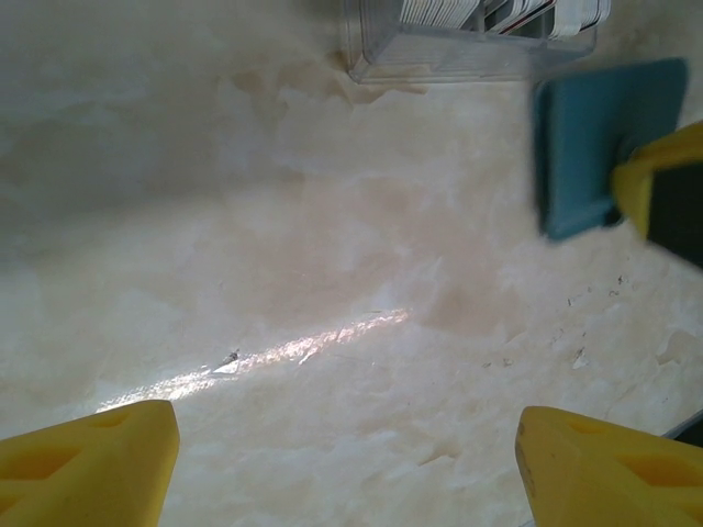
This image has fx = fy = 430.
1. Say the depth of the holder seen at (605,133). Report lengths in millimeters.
218 mm
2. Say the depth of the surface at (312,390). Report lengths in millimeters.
186 mm
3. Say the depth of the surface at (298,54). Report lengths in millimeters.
155 mm
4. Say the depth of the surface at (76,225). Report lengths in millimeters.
136 mm
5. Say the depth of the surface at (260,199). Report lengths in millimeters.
160 mm
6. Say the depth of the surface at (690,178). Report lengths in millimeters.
175 mm
